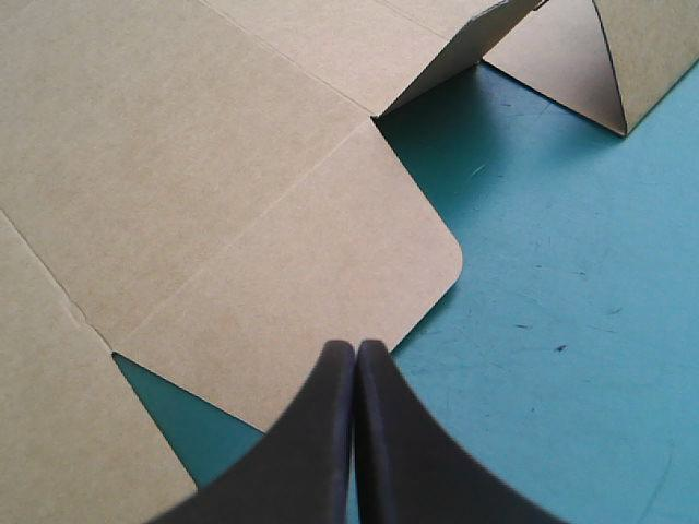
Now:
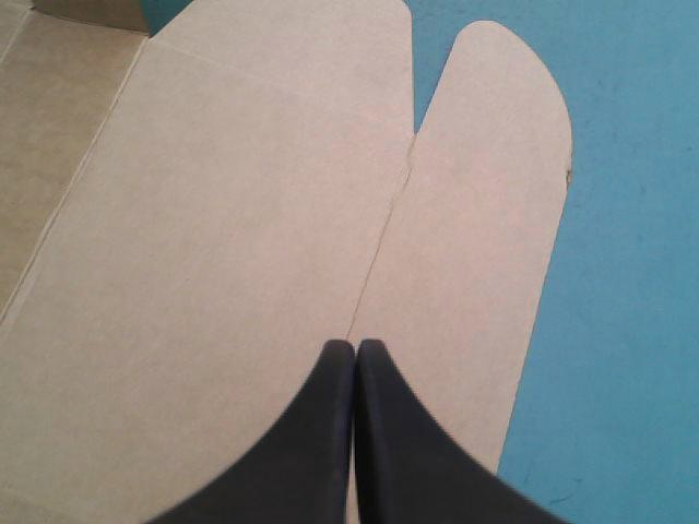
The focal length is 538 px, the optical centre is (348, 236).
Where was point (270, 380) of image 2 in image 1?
[425, 263]
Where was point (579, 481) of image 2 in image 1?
out of view
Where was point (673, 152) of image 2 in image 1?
out of view
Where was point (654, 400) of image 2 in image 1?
out of view
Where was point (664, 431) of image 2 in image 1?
out of view
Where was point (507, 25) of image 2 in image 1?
out of view
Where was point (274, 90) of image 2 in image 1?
[453, 24]
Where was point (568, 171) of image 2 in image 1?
out of view
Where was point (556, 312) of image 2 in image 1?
out of view
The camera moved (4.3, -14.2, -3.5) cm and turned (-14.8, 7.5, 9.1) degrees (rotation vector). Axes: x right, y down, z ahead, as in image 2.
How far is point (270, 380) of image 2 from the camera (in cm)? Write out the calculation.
Same point in image 1: (425, 263)
Lens distortion: small
Without the rotation = (425, 263) rotated by (14.8, -7.5, -9.1) degrees = (347, 116)
Shift in y = 116 - 380 = -264 px
Pixels from centre = 116 - 236 = -120 px
Depth = (focal length * move down - pixels from centre * move ahead) / shift = (538 * (-14.2) - (-120) * (-3.5)) / (-264) = (-7639.6 - 420) / (-264) = -8059.6 / (-264) = 30.5 cm
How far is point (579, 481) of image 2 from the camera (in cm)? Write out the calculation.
Same point in image 1: out of view, so can't triangulate
Depth ~ 29.2 cm
